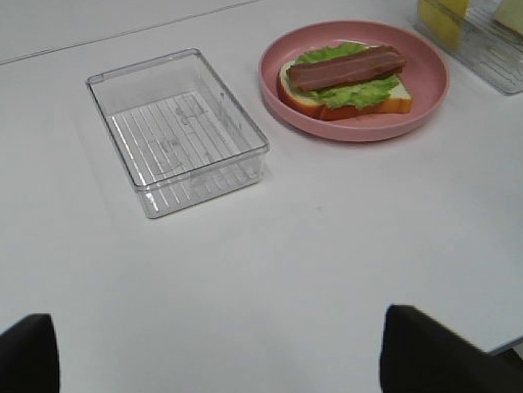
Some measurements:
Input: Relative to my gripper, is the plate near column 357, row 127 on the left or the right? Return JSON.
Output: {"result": "right"}
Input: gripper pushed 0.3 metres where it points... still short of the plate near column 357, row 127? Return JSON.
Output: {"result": true}
